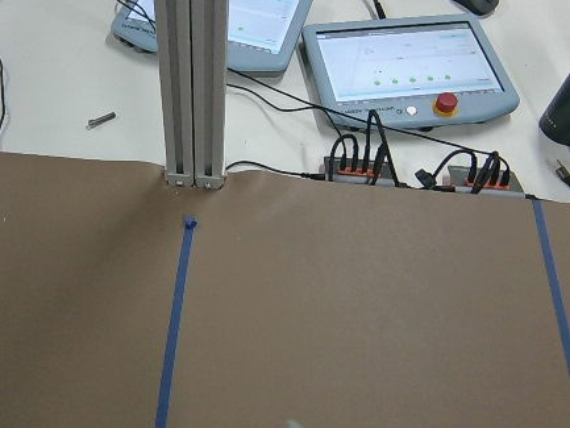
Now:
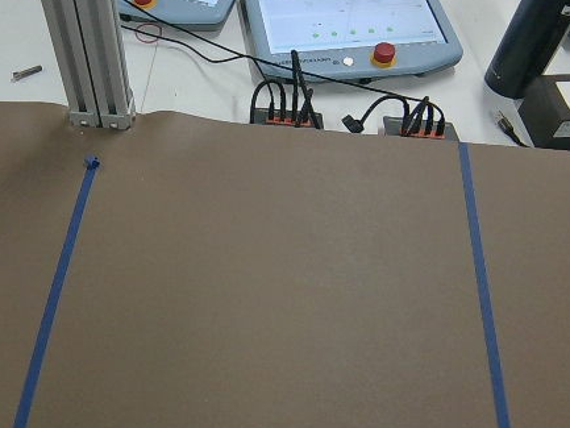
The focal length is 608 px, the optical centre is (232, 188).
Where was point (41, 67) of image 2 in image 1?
[114, 114]
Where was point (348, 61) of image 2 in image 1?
[411, 110]
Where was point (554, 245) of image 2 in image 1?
out of view
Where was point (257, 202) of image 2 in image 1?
[349, 262]
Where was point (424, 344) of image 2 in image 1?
[519, 404]
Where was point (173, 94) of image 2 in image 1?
[243, 141]
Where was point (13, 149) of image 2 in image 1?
[113, 209]
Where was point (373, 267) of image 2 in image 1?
[464, 328]
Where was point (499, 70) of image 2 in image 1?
[555, 119]
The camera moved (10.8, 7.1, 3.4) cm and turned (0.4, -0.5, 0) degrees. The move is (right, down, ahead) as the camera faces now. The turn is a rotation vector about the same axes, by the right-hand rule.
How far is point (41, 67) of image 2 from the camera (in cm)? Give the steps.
Match in image 1: (114, 114)
Lens distortion: small
Corrected for the turn = (114, 114) rotated by (-0.4, 0.5, 0) degrees = (120, 118)
Disparity in x = 120 - 41 = 79 px
Pixels from centre = 120 - 232 = -112 px
Depth = (focal length · move right - pixels from centre · move ahead) / disparity = (608 · 10.8 - (-112) · 3.4) / 79 = (6566.4 - (-380.8)) / 79 = 6947.2 / 79 = 87.9 cm
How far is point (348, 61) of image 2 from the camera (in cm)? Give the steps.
Match in image 1: (411, 110)
Lens distortion: small
Corrected for the turn = (411, 110) rotated by (-0.4, 0.5, 0) degrees = (417, 114)
Disparity in x = 417 - 348 = 69 px
Pixels from centre = 417 - 232 = 185 px
Depth = (focal length · move right - pixels from centre · move ahead) / disparity = (608 · 10.8 - 185 · 3.4) / 69 = (6566.4 - 629) / 69 = 5937.4 / 69 = 86.0 cm
